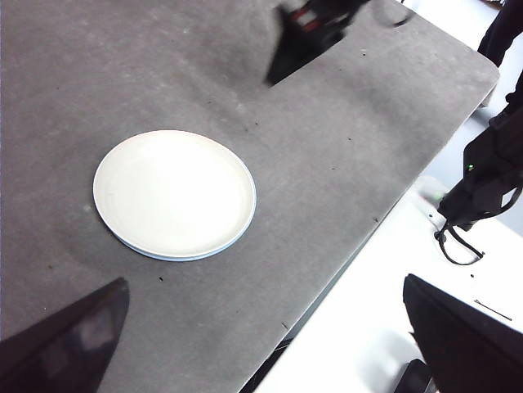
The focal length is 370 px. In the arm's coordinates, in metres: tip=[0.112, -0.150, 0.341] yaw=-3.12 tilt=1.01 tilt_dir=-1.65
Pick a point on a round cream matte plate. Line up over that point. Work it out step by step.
Round cream matte plate: pixel (175, 194)
Where the gripper would land: below the image
Gap right in the image ≈ -0.079 m
Gap up in the image ≈ 0.261 m
Image right, in the arm's axes = (cos(yaw), sin(yaw)) = (cos(-3.12), sin(-3.12)) = (-1.000, -0.022)
Image up, in the arm's axes = (-sin(yaw), cos(yaw)) = (0.022, -1.000)
Move = gap right × image right + gap up × image up = -0.079 × (-1.000, -0.022) + 0.261 × (0.022, -1.000) = (0.085, -0.259) m
Target = tip + move = (0.112, -0.150) + (0.085, -0.259) = (0.197, -0.409) m
Distance to move = √(0.085² + (-0.259)²) = 0.273 m
Lined up to begin with (within 0.02 m)? 0.273 ≥ 0.02, so no
